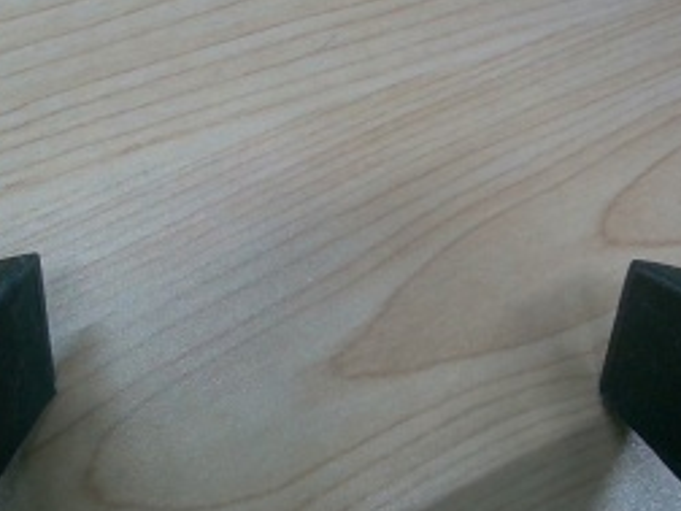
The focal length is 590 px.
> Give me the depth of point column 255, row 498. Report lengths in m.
Point column 255, row 498 has a depth from the camera of 0.089 metres.
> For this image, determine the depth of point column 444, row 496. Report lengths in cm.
The distance from the camera to point column 444, row 496 is 9.3 centimetres.
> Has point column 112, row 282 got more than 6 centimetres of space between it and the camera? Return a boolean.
True
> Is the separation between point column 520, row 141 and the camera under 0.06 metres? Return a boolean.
False
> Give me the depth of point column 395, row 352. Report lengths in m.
The depth of point column 395, row 352 is 0.102 metres.
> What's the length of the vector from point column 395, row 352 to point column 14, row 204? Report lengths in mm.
A string stretched from point column 395, row 352 to point column 14, row 204 would measure 77 millimetres.
